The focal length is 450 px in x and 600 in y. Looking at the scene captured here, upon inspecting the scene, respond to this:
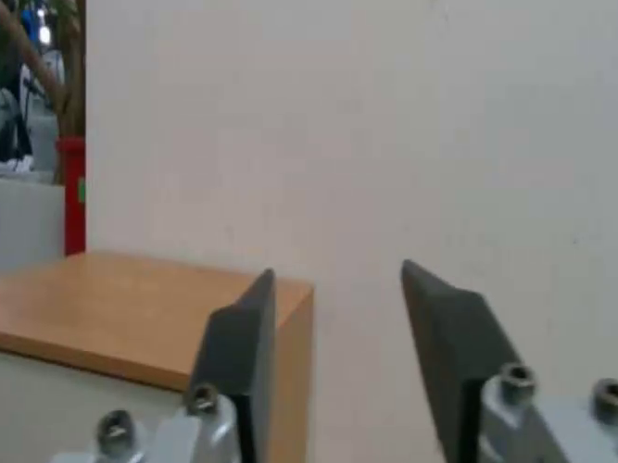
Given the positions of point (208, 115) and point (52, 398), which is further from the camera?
point (208, 115)

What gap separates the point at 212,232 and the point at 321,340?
0.220 meters

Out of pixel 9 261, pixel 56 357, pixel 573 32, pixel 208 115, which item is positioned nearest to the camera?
pixel 56 357

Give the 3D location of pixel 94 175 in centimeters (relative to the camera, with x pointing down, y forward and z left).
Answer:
(-7.3, 78.1, 37.3)

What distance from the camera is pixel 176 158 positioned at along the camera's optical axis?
0.740m

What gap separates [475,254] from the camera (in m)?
0.651

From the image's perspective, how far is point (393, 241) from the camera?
675mm

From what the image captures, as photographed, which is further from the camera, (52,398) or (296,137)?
(296,137)

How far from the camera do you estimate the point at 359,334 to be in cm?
70.1

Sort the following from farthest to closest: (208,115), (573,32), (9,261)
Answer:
(9,261), (208,115), (573,32)

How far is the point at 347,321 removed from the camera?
703 millimetres

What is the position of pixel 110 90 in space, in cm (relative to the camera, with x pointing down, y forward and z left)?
(-17.7, 75.6, 33.1)

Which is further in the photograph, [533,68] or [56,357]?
[533,68]

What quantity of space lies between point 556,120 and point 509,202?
3.92 inches

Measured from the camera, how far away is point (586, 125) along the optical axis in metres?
0.603

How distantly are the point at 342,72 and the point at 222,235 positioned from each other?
269mm

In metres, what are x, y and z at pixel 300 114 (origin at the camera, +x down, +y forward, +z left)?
(-0.133, 0.687, 0.013)

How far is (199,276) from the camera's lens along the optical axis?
69.9 centimetres

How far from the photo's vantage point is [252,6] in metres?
0.687

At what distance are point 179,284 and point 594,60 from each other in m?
0.607

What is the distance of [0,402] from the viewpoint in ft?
1.444

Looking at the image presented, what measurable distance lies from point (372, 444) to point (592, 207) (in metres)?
0.413

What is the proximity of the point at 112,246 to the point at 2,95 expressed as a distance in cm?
147.7
